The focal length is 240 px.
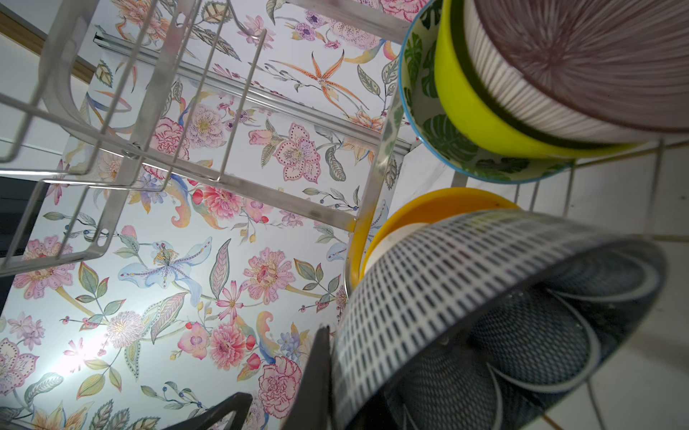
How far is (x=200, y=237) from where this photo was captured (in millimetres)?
708

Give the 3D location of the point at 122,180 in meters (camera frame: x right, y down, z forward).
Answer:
(-0.156, -0.016, 0.176)

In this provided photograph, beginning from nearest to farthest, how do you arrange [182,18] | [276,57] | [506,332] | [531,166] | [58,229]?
[506,332] → [531,166] → [182,18] → [276,57] → [58,229]

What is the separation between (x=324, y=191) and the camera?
2.431 ft

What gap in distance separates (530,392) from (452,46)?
0.145m

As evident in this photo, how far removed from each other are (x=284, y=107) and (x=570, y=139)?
71.0 centimetres

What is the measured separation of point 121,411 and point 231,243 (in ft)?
1.710

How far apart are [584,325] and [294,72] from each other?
24.39 inches

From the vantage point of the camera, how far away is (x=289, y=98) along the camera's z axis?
2.304 ft

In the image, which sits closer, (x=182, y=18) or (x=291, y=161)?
(x=182, y=18)

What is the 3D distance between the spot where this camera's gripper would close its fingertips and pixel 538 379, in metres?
0.090

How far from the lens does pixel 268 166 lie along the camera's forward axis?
0.732 m

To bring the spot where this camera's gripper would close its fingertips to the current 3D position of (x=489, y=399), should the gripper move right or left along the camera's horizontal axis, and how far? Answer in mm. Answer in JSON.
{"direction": "right", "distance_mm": 73}

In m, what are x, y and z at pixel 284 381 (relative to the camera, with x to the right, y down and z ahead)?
(-0.150, 0.487, 0.703)

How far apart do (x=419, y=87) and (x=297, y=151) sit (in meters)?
0.622

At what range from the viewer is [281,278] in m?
0.719

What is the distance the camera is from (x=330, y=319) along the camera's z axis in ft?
2.371

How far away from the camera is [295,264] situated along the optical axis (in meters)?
0.725

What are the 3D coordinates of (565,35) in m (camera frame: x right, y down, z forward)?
(0.084, -0.057, 0.087)

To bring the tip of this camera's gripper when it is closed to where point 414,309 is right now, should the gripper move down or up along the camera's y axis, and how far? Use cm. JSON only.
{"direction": "up", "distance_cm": 2.7}

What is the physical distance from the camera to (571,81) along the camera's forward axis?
8.0 cm

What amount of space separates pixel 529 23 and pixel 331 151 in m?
0.671

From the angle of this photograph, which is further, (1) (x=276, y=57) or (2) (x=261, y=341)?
(2) (x=261, y=341)

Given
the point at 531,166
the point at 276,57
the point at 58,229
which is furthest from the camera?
the point at 58,229

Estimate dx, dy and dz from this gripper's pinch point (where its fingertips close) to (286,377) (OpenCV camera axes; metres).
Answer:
(-0.141, 0.428, 0.610)

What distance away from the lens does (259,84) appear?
0.686 m

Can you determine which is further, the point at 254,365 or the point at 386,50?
the point at 254,365
